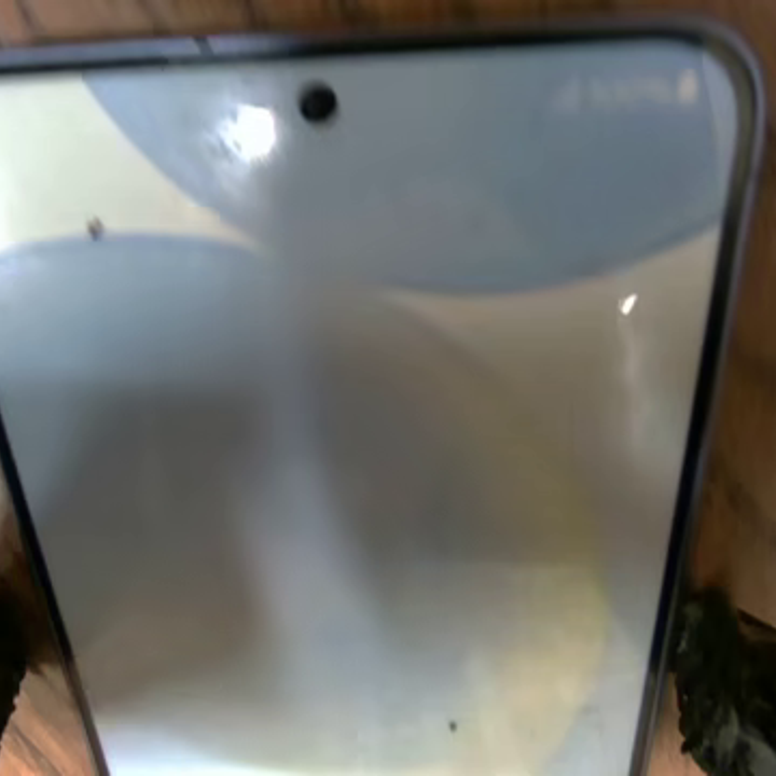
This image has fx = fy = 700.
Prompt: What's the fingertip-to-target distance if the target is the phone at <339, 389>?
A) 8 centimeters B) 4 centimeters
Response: B

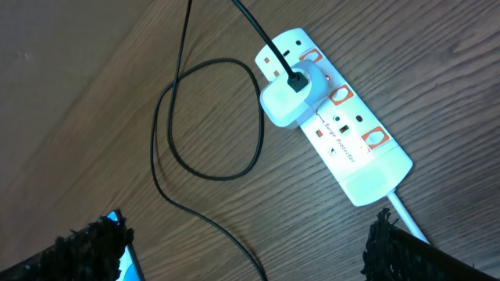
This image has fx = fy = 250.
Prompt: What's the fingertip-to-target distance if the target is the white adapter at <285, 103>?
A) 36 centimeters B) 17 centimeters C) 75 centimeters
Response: B

